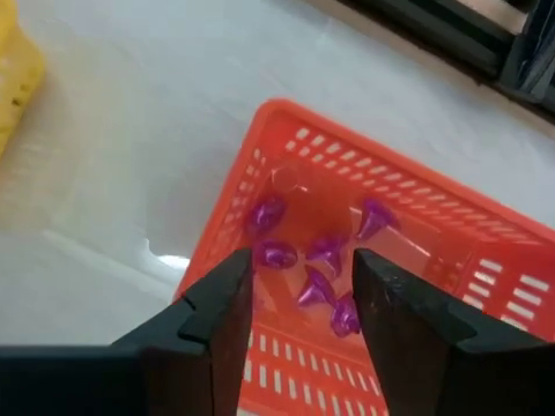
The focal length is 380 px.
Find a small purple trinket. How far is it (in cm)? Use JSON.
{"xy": [377, 217], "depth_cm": 19.6}
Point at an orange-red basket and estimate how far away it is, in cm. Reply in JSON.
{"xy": [518, 270], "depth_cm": 17.9}
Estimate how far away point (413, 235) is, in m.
0.201
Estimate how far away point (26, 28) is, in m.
0.177
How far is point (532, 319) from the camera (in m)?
0.165
